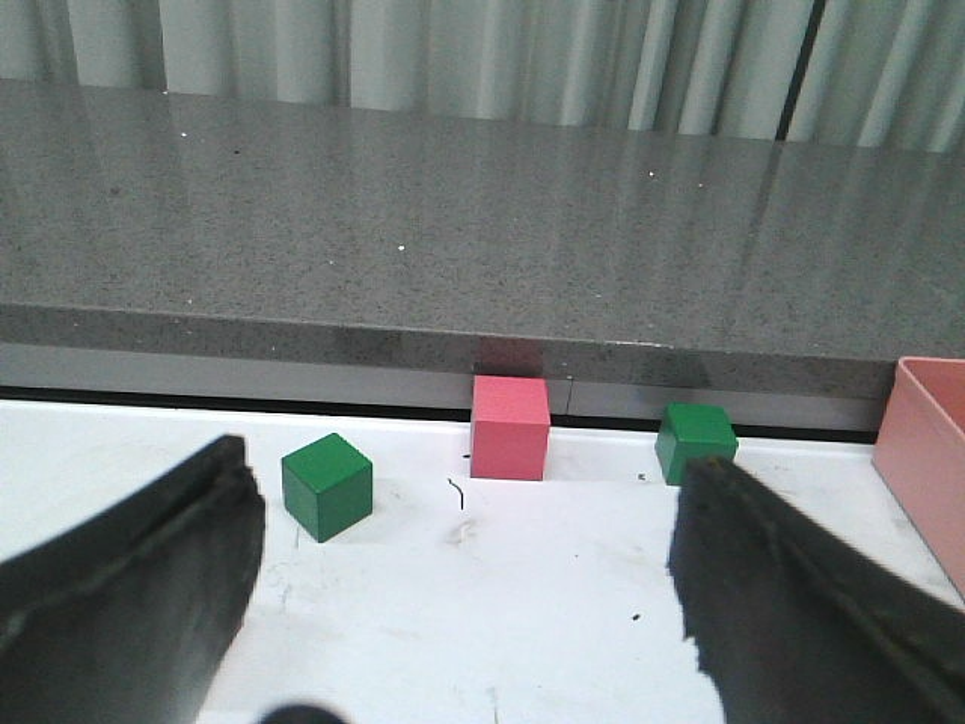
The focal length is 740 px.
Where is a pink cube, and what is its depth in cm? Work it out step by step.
Location: (510, 406)
Opposite edges: (509, 479), (512, 378)
Size in pixels = √((512 - 509)² + (479 - 378)²) = 101 px
Actual size ≈ 8.2 cm
Depth = focal length × actual size / size in pixels = 740 × 8.2 / 101 = 60.1 cm
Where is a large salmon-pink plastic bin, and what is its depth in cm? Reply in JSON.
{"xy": [920, 448], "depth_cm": 57.4}
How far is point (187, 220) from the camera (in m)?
0.750
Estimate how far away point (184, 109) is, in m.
1.069
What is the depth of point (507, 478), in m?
0.600
